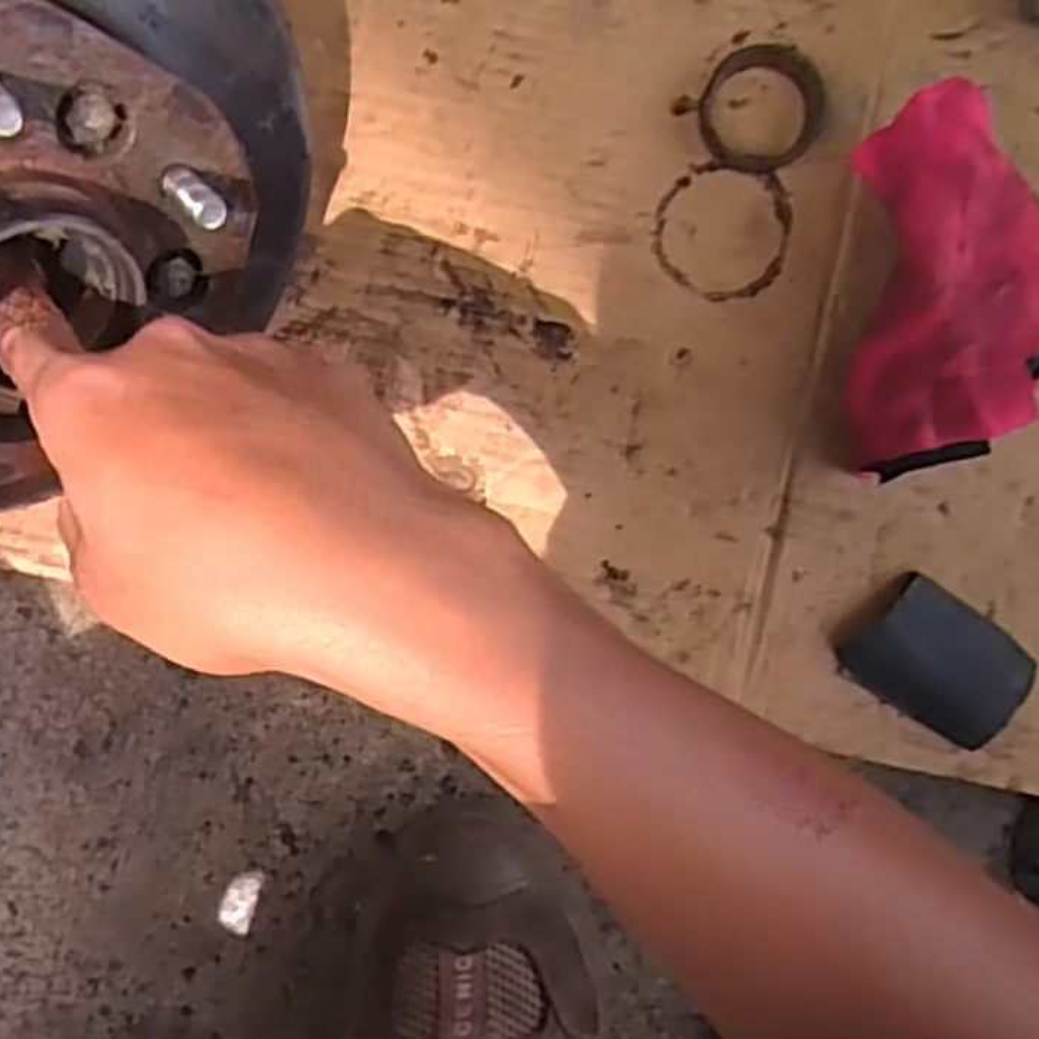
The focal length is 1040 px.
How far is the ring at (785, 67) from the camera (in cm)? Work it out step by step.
Edges: (761, 43), (761, 174)
True size ≈ 5.5 cm
Size in the image = 174 - 43 = 131 px
Depth = focal length × true size / size in the image = 1040 × 5.5 / 131 = 43.7 cm
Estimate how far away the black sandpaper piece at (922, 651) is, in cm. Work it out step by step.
Edges: (857, 611), (1013, 718)
True size ≈ 8.1 cm
Size in the image = √((1013 - 857)² + (718 - 611)²) = 189 px
Depth = focal length × true size / size in the image = 1040 × 8.1 / 189 = 44.6 cm
